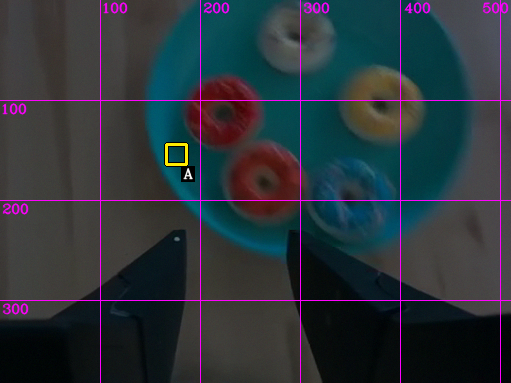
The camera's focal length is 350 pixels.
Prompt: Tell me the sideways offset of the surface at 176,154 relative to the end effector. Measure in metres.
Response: left by 0.034

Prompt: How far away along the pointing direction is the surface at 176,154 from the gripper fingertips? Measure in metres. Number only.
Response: 0.129

